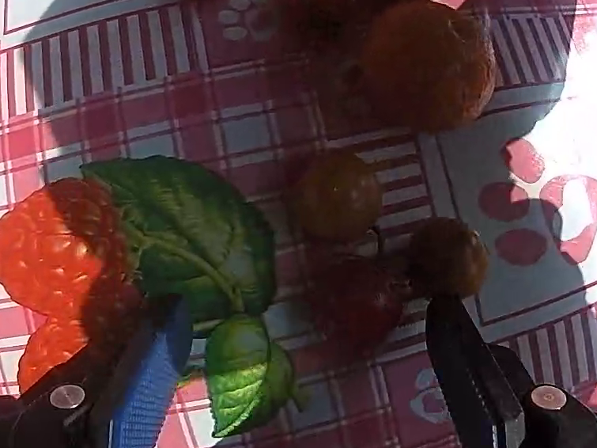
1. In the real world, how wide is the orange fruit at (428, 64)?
3.6 cm
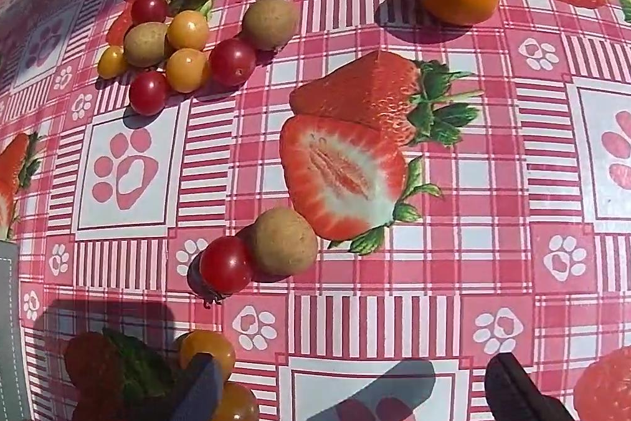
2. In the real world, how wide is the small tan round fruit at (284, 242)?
2.5 cm
